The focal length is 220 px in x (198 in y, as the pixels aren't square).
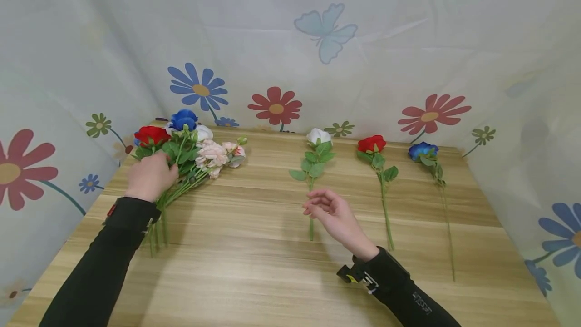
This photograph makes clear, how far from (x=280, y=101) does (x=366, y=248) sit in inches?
17.47

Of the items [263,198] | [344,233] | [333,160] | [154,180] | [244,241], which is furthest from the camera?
[333,160]

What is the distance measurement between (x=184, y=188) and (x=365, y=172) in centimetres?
48.6

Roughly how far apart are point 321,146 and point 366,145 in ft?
0.458

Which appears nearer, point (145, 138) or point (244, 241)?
point (244, 241)

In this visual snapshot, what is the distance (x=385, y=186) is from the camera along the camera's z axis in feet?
2.000

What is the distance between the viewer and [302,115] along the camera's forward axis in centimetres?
65.8

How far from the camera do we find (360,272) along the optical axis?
0.363 metres

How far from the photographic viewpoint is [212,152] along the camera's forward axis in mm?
554

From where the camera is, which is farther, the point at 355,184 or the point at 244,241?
the point at 355,184

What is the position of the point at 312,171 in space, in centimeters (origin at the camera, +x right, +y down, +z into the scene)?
(7.1, 2.6, 61.5)

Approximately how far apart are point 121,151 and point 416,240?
821 millimetres

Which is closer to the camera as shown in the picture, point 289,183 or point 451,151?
point 289,183

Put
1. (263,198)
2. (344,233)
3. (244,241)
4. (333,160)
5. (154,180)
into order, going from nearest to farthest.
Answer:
(344,233)
(154,180)
(244,241)
(263,198)
(333,160)

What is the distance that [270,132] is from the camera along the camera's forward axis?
0.729 meters

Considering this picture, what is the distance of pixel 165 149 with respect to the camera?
0.570 m

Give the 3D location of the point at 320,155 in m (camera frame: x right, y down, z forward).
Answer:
(0.097, -0.022, 0.632)

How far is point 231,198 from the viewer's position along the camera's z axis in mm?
561

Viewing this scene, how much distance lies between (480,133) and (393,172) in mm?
291

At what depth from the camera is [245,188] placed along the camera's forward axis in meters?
0.582

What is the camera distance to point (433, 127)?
0.645 m

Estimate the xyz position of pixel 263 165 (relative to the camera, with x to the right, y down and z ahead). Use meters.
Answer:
(-0.066, 0.007, 0.641)

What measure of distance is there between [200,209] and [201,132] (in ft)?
0.788
